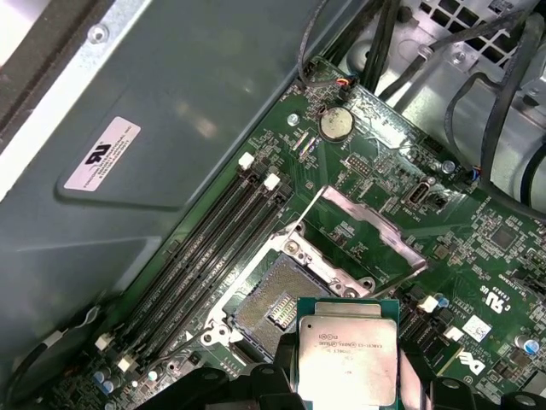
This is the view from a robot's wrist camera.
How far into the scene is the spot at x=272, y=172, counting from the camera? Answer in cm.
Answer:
~21.7 centimetres
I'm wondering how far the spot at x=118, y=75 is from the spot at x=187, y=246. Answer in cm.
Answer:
~14.5 centimetres
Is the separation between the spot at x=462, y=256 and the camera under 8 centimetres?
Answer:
no
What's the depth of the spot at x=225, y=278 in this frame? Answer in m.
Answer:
~0.221 metres
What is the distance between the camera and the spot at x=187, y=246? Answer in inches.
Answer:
~8.8 inches
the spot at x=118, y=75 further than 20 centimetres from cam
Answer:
no
